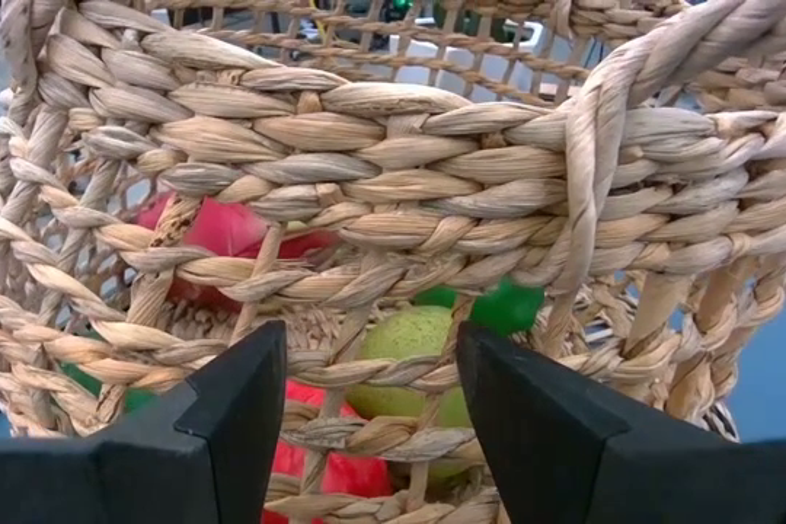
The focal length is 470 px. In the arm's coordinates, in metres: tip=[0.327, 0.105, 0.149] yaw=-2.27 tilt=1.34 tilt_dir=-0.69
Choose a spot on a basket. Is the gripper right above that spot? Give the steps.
Basket: at (629, 210)
Going straight down, the gripper lands at: (370, 347)
Error right in the picture: about 0.059 m
Error up in the picture: about 0.013 m
Picture right, in the arm's axes = (cos(yaw), sin(yaw)) = (cos(-2.27), sin(-2.27)) = (-0.644, -0.765)
Picture up, in the arm's axes = (-sin(yaw), cos(yaw)) = (0.765, -0.644)
Move = error right * picture right + error up * picture up = 0.059 * (-0.644, -0.765) + 0.013 * (0.765, -0.644) = (-0.028, -0.054) m
New position = tip + move = (0.327, 0.105) + (-0.028, -0.054) = (0.299, 0.051) m
Length of the move = sqrt((-0.028)^2 + (-0.054)^2) = 0.061 m
Lined up (within 0.02 m)? 0.061 >= 0.02, so no
